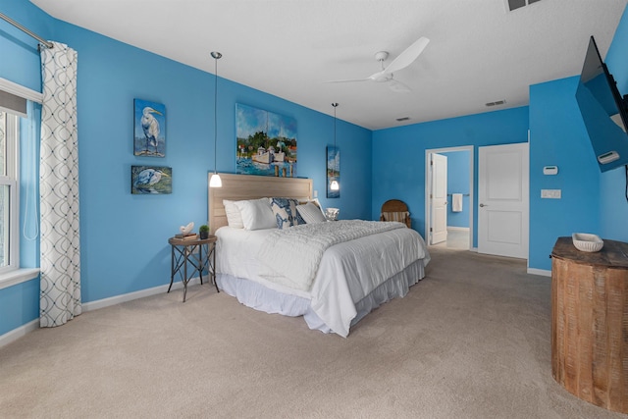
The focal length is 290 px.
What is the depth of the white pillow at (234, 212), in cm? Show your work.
Edge pixels: (230, 200), (236, 228)
Actual span ≈ 36.9 cm
Span in pixels = √((236 - 230)² + (228 - 200)²) = 29 px
Distance from the camera = focal length × actual span / span in pixels = 290 × 36.9 / 29 = 369.0 cm
